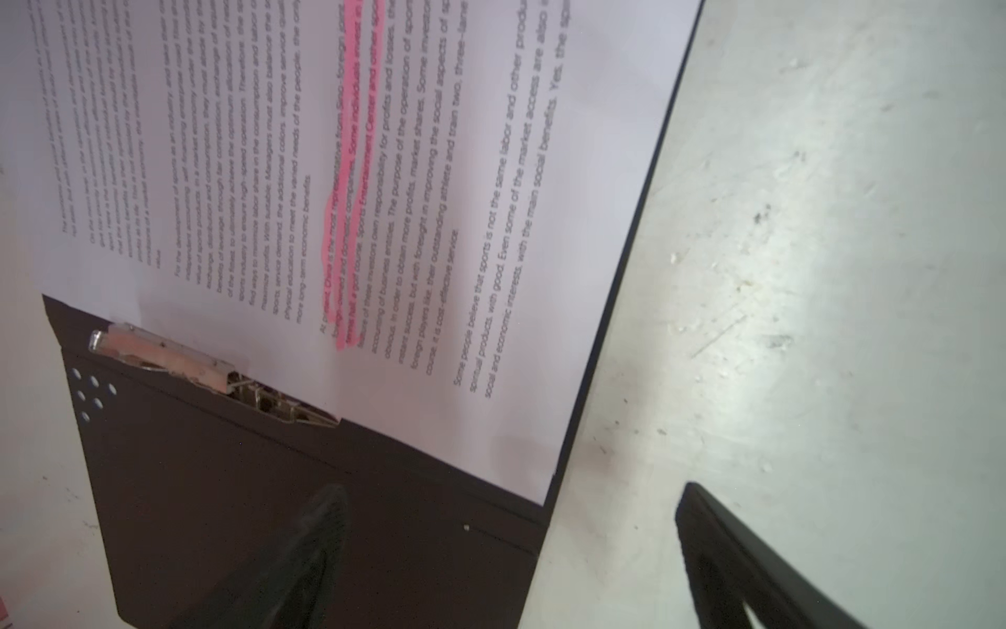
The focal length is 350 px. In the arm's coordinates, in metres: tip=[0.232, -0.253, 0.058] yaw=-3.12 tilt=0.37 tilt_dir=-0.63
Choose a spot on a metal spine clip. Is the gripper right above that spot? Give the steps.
Metal spine clip: at (179, 362)
Going straight down, the gripper lands at: (536, 417)
Offset right in the image ≈ -0.187 m
Offset up in the image ≈ 0.002 m
Image right, in the arm's axes = (cos(yaw), sin(yaw)) = (cos(-3.12), sin(-3.12)) = (-1.000, -0.022)
Image up, in the arm's axes = (-sin(yaw), cos(yaw)) = (0.022, -1.000)
Move = offset right × image right + offset up × image up = -0.187 × (-1.000, -0.022) + 0.002 × (0.022, -1.000) = (0.187, 0.002) m
New position = tip + move = (0.232, -0.253) + (0.187, 0.002) = (0.419, -0.251) m
Length of the move = √(0.187² + 0.002²) = 0.187 m
Lined up (within 0.02 m)? 0.187 ≥ 0.02, so no
